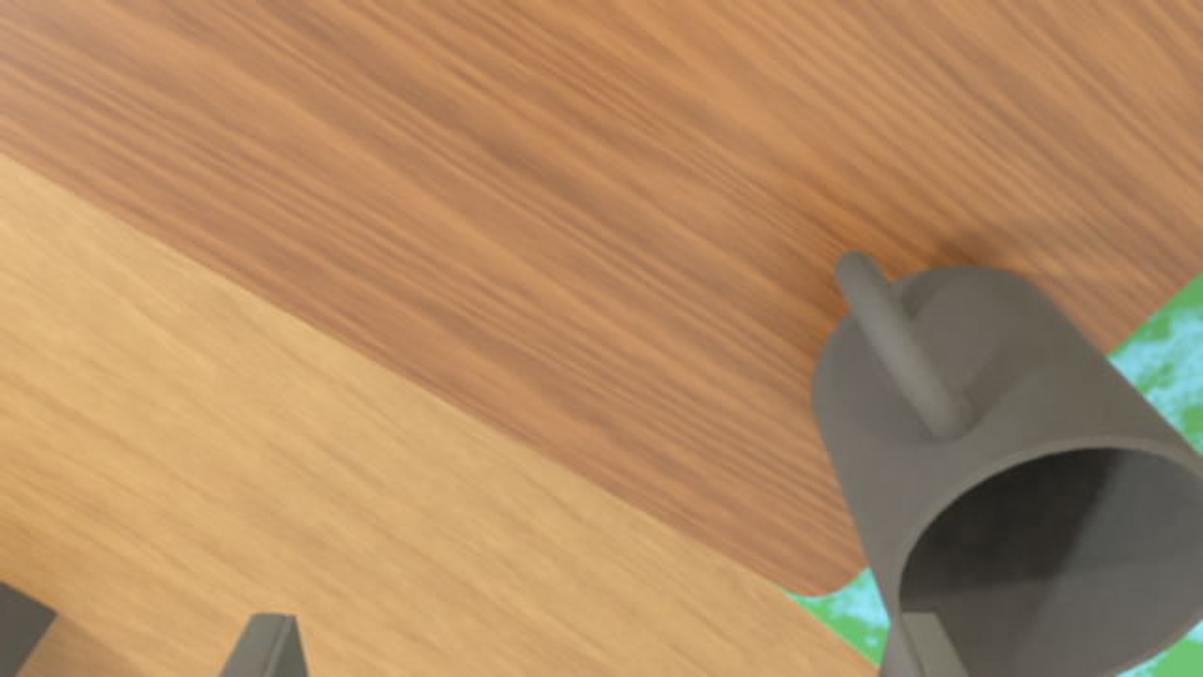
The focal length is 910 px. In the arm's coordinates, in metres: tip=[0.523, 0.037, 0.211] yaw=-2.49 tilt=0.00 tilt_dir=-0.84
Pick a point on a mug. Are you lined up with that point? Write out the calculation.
Mug: at (1032, 529)
Where the gripper would land: (595, 197)
Error right in the picture ≈ 0.130 m
Error up in the picture ≈ -0.089 m
Picture right, in the arm's axes = (cos(yaw), sin(yaw)) = (cos(-2.49), sin(-2.49)) = (-0.795, -0.606)
Picture up, in the arm's axes = (-sin(yaw), cos(yaw)) = (0.606, -0.795)
Move = error right * picture right + error up * picture up = 0.130 * (-0.795, -0.606) + (-0.089) * (0.606, -0.795) = (-0.157, -0.008) m
New position = tip + move = (0.523, 0.037) + (-0.157, -0.008) = (0.366, 0.029) m
Distance to move = sqrt((-0.157)^2 + (-0.008)^2) = 0.157 m
Lined up (within 0.02 m)? 0.157 >= 0.02, so no
